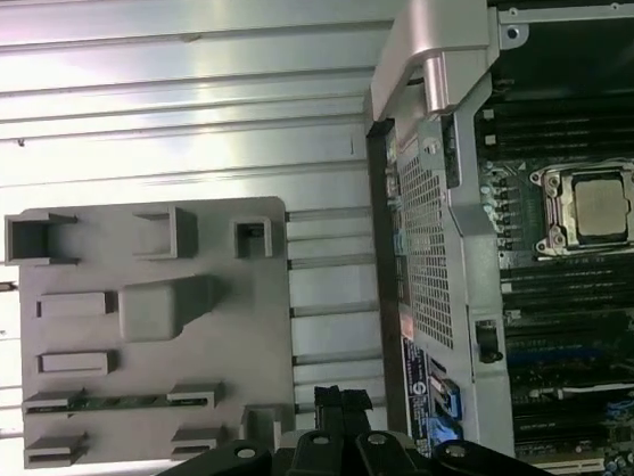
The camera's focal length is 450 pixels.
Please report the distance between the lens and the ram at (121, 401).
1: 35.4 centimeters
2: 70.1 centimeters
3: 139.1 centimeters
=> 1
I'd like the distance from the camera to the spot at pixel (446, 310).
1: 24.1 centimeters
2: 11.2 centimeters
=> 1
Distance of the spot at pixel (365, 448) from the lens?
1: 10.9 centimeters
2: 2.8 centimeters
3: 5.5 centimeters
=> 1
